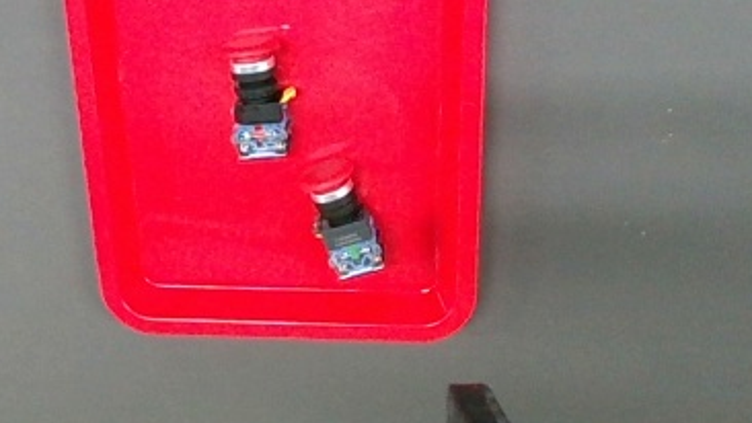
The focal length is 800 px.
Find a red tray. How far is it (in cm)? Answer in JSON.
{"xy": [161, 48], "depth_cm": 54.4}
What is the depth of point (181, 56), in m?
0.543
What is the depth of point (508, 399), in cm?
58.7
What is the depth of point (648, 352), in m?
0.561
